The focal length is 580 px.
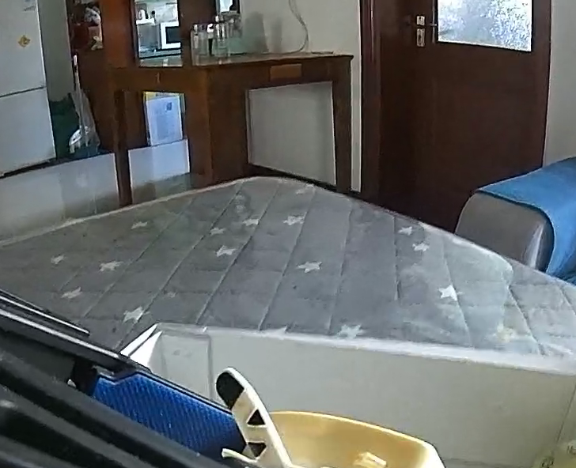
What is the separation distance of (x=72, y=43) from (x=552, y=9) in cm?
385.1

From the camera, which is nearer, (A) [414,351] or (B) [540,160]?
(A) [414,351]

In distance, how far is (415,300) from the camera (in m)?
0.523

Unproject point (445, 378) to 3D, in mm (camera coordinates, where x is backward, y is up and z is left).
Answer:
(-312, -77, -88)

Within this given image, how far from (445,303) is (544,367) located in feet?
0.717

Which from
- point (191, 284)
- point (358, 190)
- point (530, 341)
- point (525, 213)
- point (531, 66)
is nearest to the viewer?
point (530, 341)

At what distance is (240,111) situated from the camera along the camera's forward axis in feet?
9.266

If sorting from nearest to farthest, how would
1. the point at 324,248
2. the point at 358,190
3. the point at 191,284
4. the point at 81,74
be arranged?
the point at 191,284 < the point at 324,248 < the point at 358,190 < the point at 81,74

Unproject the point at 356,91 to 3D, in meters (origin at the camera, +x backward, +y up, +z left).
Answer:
(-2.561, 0.640, -0.304)

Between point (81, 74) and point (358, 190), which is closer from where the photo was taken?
point (358, 190)

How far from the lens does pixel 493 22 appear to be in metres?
2.329

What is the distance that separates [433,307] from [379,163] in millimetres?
2143

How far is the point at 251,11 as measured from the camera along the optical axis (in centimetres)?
291.6

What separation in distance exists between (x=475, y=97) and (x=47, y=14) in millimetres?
3608

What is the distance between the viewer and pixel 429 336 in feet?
1.517

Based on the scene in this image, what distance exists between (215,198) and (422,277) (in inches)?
14.34

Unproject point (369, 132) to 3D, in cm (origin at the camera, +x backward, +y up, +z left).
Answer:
(-257.9, 45.6, -35.8)

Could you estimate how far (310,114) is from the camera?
272.3 centimetres

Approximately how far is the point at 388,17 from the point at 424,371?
2.399 metres

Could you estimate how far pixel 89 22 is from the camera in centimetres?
433.4

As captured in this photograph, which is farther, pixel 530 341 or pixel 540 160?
pixel 540 160

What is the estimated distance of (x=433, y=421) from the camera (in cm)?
32.0

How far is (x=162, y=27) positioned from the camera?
14.482 ft
